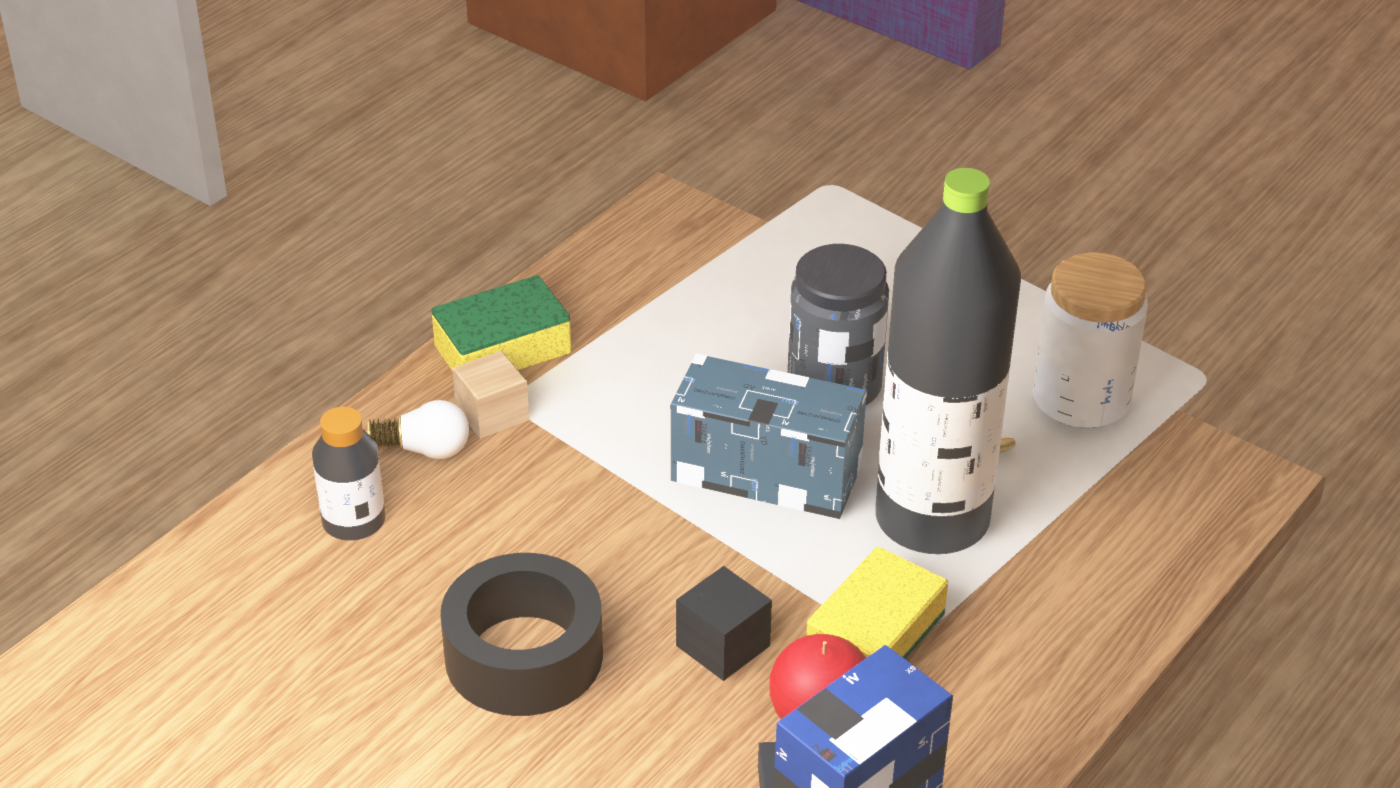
**In the actual world, the box near (767, 435) is how far from the jar near (1090, 340) in meters? Roughly is fine. Number only.**
0.3

**Guess how far the bottle near (348, 476) is from the lens. Measure in meters. Roughly is fine. Number only.**
1.7

**Between the sponge near (883, 605) and the bottle near (348, 476), what's the distance in meters? Roughly is fine. Number only.**
0.4

**Between the spot at pixel (752, 402) and the spot at pixel (853, 319), how far is it in meters? Roughly is fine. Number only.**
0.1

**In this photo, does the sponge near (883, 605) lie less than 4 m from the point the shot was taken from?**
yes

**What's the distance to the jar near (1090, 340) from the camera position in meters? Roughly is fine. Number only.**
1.7

**What is the distance between the camera and the box near (767, 435) in meters? Roughly is fine. Number only.**
1.7

**Which is farther from the spot the photo was taken from, the spot at pixel (853, 319) or the spot at pixel (1297, 661)?**
spot at pixel (1297, 661)

